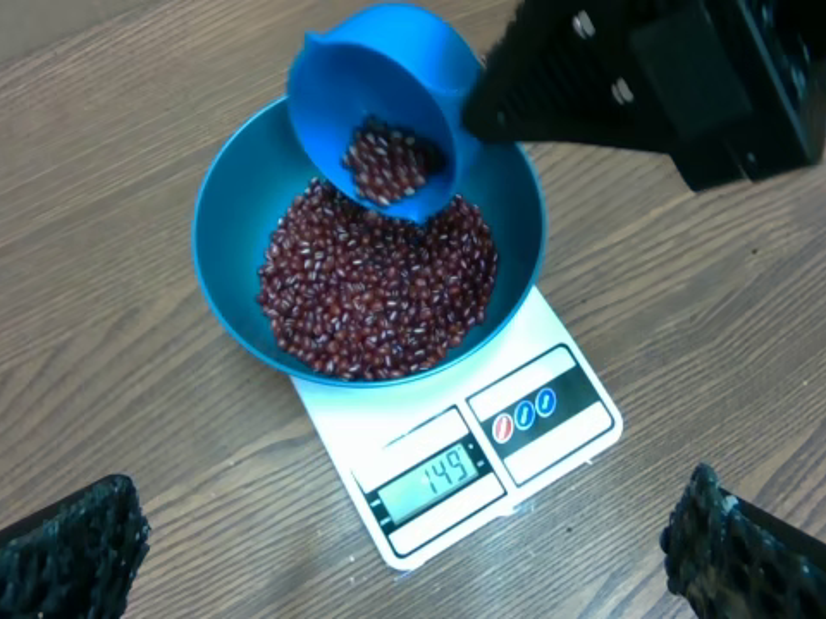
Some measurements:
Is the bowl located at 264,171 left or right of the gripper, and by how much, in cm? Left by 8cm.
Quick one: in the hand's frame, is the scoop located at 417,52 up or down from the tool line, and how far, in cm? Up by 7cm.
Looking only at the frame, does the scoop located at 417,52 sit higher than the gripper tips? Yes.
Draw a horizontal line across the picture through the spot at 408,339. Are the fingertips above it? No.
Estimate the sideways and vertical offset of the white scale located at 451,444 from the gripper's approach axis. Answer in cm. Right by 2cm / down by 13cm.
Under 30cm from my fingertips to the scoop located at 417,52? Yes.
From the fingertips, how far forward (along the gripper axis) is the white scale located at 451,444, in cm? Around 17cm.
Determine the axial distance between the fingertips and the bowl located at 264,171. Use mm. Around 236mm.
